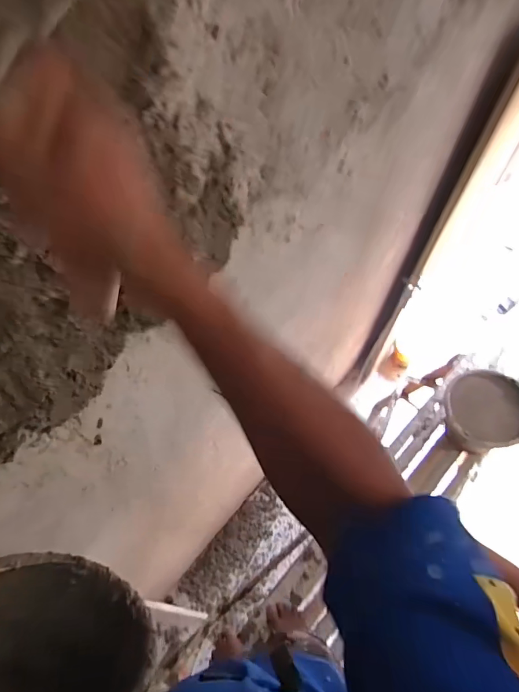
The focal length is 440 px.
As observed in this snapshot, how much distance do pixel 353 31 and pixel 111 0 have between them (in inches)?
16.39

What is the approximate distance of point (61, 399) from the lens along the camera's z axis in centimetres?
61.4

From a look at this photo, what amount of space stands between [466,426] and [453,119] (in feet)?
2.836

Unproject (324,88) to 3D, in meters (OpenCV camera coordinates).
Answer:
(0.099, -0.373, 0.685)

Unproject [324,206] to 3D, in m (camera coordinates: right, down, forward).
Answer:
(0.133, -0.273, 0.912)

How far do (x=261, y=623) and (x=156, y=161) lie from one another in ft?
3.781

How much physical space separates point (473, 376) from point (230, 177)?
3.376 ft

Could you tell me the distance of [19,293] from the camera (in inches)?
18.63

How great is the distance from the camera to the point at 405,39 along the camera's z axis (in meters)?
0.771

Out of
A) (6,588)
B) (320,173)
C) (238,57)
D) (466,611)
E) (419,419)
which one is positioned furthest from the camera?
(419,419)

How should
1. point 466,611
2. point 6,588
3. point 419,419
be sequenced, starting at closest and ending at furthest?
point 466,611 → point 6,588 → point 419,419

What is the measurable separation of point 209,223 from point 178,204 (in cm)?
7.2

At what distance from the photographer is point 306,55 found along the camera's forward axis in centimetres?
61.5

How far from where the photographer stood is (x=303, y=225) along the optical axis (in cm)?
89.1

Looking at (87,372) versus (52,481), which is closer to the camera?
(87,372)

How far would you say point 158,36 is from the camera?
43.4 centimetres

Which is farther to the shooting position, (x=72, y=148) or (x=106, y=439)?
(x=106, y=439)

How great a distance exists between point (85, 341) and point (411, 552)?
0.483 metres

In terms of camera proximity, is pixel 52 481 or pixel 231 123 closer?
pixel 231 123

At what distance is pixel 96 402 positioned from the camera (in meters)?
0.694

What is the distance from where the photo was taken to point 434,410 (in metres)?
1.471

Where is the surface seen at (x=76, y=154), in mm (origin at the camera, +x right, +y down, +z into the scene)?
(-94, -98, 247)

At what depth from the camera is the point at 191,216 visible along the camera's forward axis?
607 millimetres
